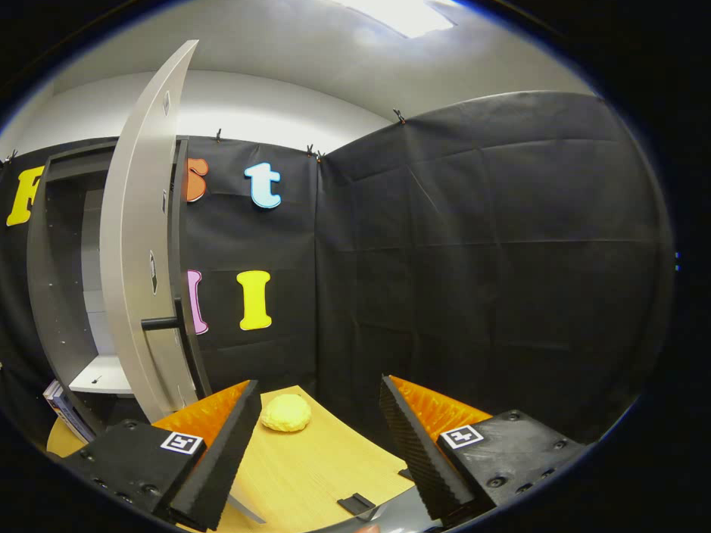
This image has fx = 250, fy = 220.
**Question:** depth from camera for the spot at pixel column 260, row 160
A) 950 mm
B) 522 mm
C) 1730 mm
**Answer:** A

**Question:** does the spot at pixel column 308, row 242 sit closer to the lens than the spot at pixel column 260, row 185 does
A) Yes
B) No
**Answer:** B

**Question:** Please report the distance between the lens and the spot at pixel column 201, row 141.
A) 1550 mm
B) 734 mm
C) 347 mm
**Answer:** B

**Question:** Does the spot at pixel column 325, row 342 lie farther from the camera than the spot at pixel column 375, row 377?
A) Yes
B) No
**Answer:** A

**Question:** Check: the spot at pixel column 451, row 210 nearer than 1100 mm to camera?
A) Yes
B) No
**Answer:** A

